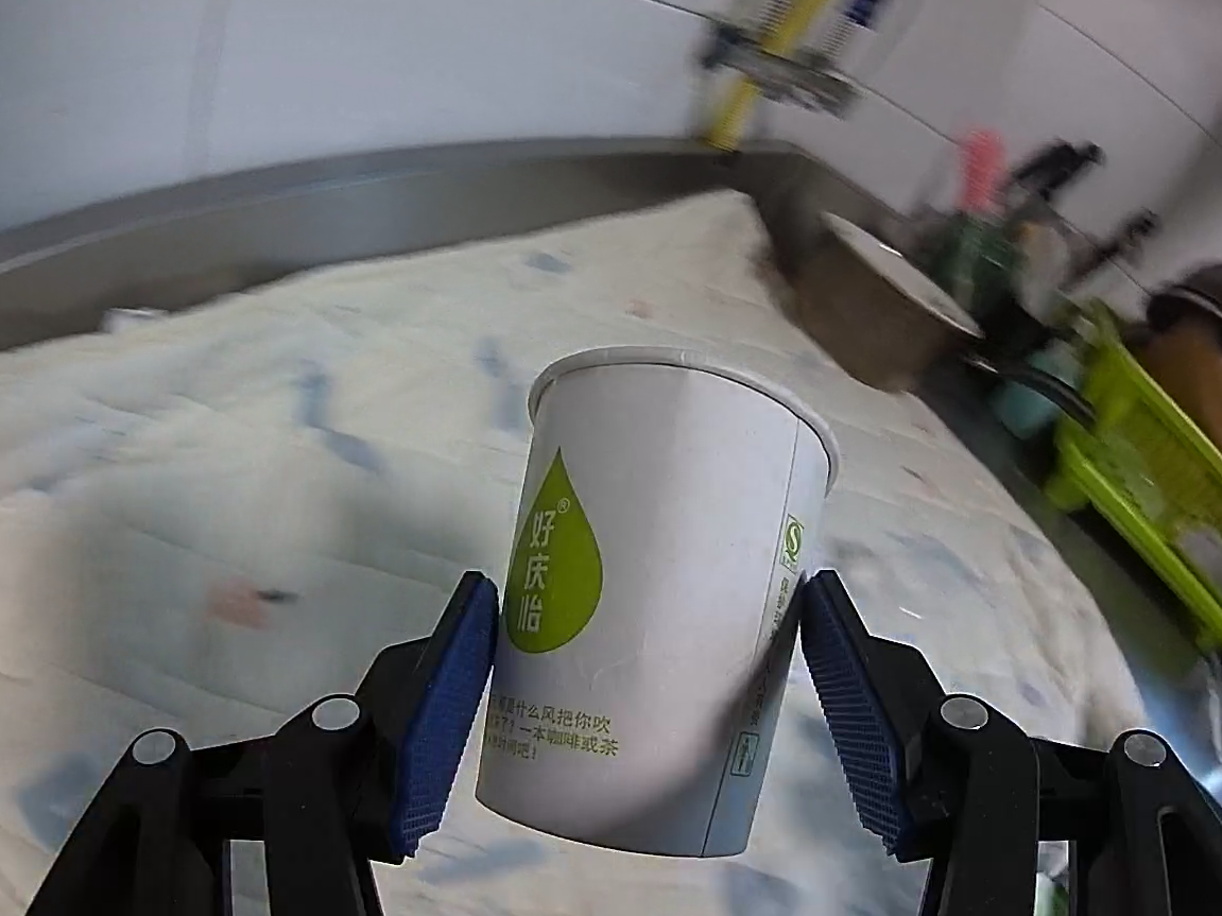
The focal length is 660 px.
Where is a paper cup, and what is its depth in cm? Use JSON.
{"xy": [676, 477], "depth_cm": 10.6}
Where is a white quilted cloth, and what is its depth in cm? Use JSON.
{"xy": [187, 520], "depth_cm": 22.1}
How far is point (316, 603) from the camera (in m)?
0.231
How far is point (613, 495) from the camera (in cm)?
10.5
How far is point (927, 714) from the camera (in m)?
0.076
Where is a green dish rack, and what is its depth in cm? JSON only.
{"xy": [1142, 467], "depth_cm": 53.8}
